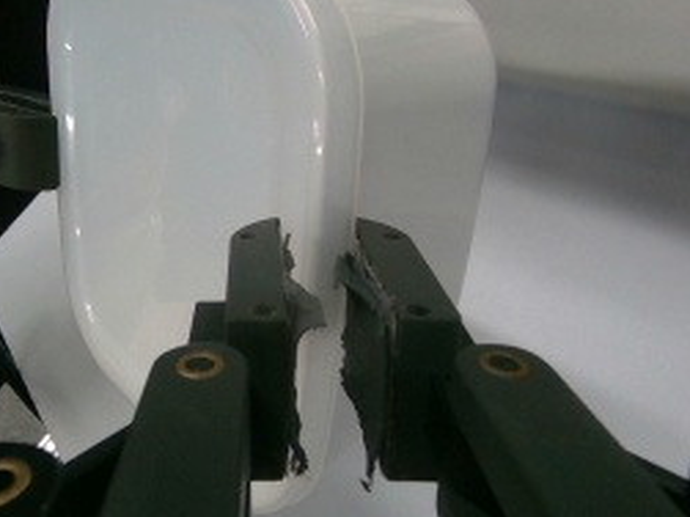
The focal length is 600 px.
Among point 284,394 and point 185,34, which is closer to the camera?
point 284,394

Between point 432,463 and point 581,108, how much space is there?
23.3 cm

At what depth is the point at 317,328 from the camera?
0.328 ft

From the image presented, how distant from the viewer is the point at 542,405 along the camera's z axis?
2.59 inches

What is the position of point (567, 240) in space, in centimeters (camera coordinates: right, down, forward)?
(8.6, -0.7, 24.6)

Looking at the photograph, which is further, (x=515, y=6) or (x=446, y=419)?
(x=515, y=6)

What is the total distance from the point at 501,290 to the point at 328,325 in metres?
0.159

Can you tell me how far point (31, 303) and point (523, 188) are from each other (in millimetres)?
338

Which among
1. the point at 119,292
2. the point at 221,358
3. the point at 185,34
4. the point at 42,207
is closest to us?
the point at 221,358

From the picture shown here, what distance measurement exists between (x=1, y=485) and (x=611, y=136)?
26.0 centimetres

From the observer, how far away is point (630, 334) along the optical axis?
0.717 feet

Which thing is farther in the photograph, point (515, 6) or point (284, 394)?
point (515, 6)

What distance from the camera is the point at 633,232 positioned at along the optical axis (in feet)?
0.774

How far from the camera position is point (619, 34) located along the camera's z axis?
264 mm

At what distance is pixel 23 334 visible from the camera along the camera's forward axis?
39.1 cm

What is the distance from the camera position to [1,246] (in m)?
0.473

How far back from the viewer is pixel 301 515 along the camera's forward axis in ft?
0.780

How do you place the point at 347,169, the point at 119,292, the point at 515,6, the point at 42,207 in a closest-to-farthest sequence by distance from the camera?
the point at 347,169
the point at 119,292
the point at 515,6
the point at 42,207

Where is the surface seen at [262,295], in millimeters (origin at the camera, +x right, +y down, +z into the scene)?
(-11, 5, 79)

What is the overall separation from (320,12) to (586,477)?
72 millimetres

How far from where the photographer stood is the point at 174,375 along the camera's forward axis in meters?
0.065

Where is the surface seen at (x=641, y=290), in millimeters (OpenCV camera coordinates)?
(102, 11, 224)
